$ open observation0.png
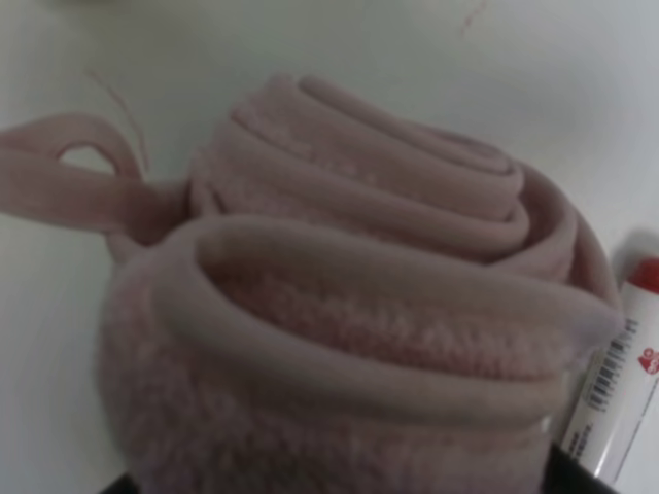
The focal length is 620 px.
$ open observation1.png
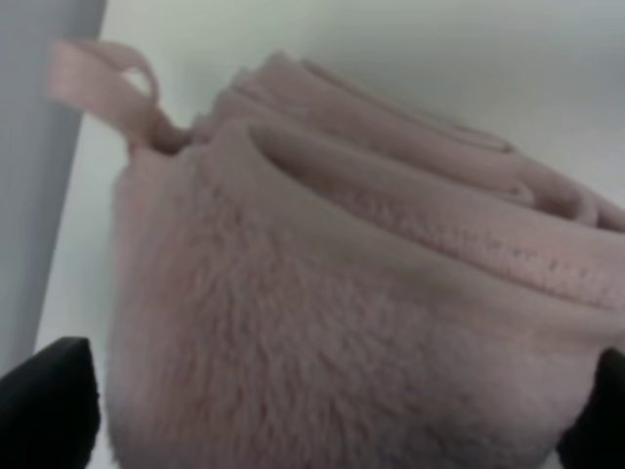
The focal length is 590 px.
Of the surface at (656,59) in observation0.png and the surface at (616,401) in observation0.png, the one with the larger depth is the surface at (656,59) in observation0.png.
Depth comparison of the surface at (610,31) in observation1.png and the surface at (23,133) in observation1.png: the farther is the surface at (23,133) in observation1.png.
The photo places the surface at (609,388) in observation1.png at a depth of 10.5 cm.
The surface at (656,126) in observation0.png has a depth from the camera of 12.7 cm.
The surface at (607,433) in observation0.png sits 10.3 cm from the camera.
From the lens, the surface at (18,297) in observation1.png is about 20.8 cm away.
